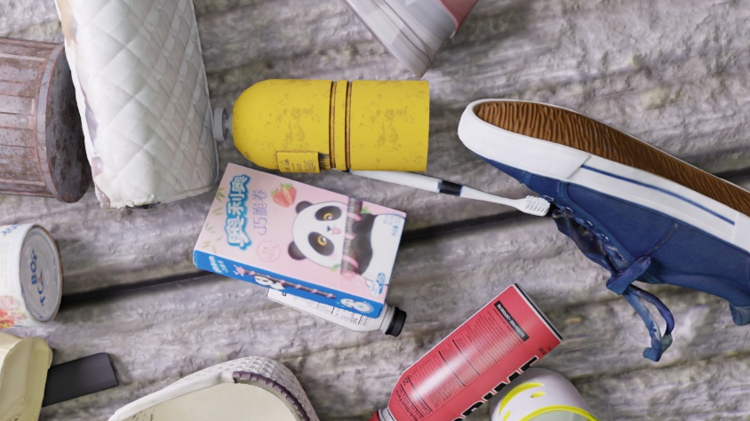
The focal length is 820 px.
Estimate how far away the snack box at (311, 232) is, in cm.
65.2
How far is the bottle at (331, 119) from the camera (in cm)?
63.4
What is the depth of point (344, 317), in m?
0.659
